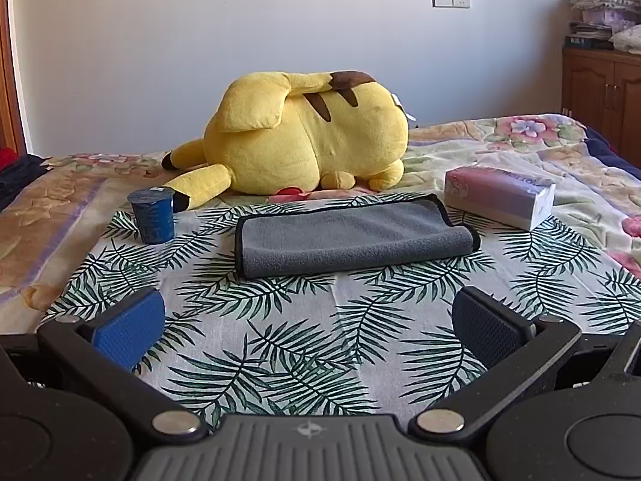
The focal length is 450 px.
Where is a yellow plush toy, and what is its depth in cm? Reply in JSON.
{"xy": [278, 130], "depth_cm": 76.6}
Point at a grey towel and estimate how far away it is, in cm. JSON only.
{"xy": [409, 230], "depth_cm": 56.3}
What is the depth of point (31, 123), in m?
1.708
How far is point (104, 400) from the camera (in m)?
0.064
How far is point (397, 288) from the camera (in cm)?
45.8
